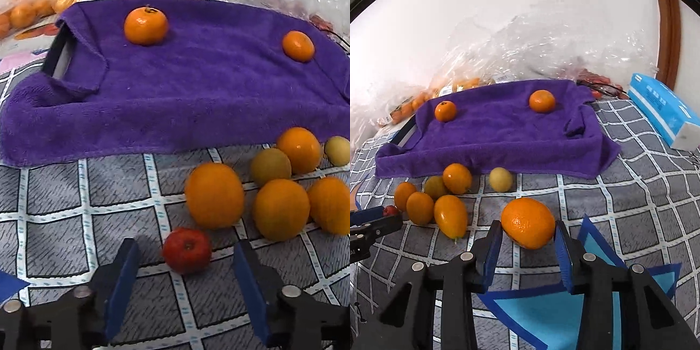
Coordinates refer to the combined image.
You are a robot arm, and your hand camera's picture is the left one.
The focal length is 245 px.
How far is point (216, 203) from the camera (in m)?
0.12
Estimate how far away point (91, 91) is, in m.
0.17
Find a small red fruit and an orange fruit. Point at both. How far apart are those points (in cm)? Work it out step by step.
Small red fruit: at (187, 249), depth: about 11.0 cm
Orange fruit: at (214, 194), depth: about 12.0 cm
Offset across the image: about 2.9 cm
Depth offset = 12.0 - 11.0 = 1.0 cm
Straight-line distance = sqrt(offset across the image^2 + depth offset^2) = sqrt(2.9^2 + 1.0^2) = 3.1 cm
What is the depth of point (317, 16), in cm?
32.3
